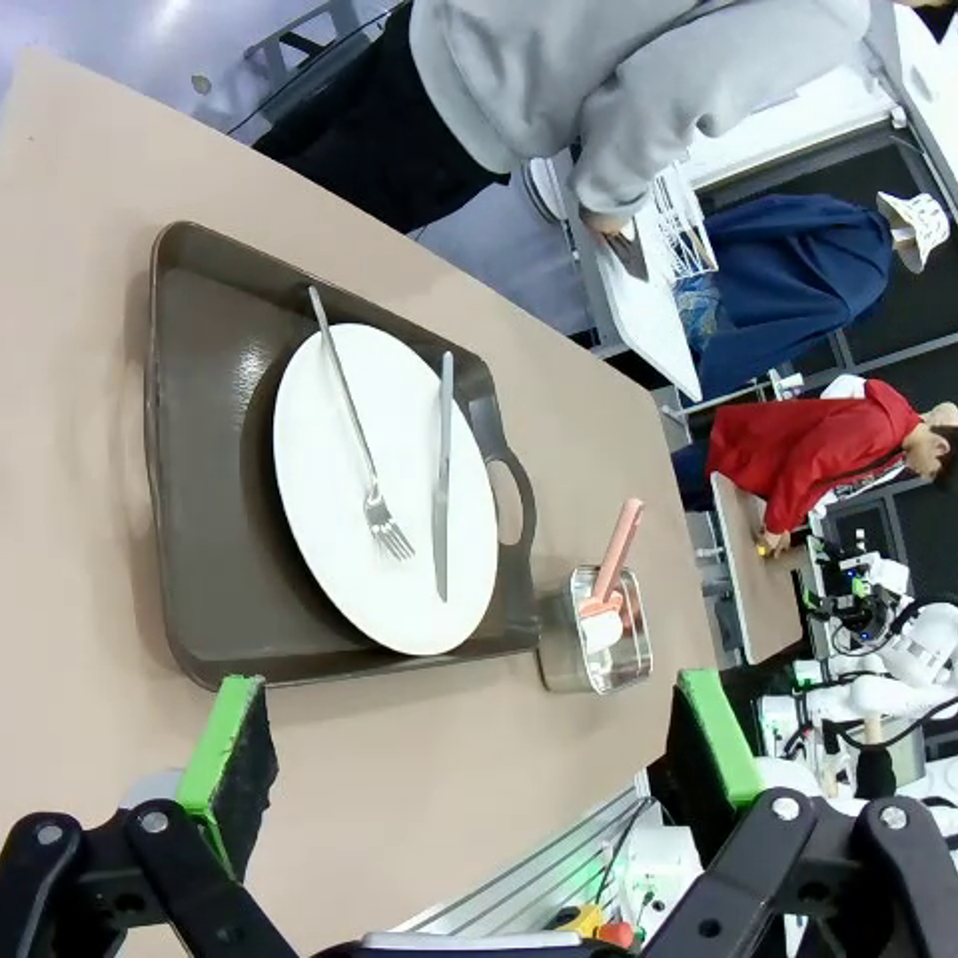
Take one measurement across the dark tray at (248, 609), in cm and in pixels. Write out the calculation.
Actual size ≈ 28.0 cm
Opposite edges: (319, 280), (361, 673)
Size in the image = sqrt((361 - 319)^2 + (673 - 280)^2) = 395 px
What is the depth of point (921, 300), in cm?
425.9
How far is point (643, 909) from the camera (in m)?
0.974
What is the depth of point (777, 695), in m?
2.149
